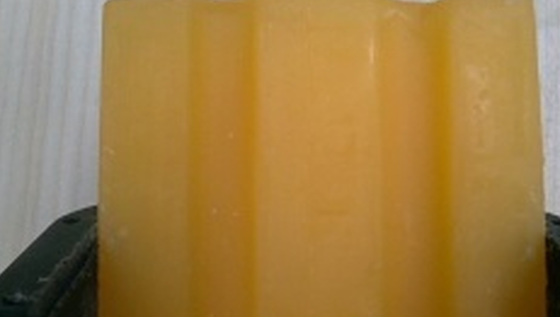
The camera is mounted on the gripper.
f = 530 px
Looking at the point at (x=73, y=163) and the point at (x=231, y=206), the one further back is the point at (x=73, y=163).
The distance between the camera and the point at (x=95, y=8) comes out to 17.9 cm.
The image puts the point at (x=54, y=264) at a depth of 7.1 cm.
The distance between the lens and the point at (x=309, y=105) is 7.3 cm.
Relative to the camera, the point at (x=503, y=27) sits at a depth of 9.0 cm.
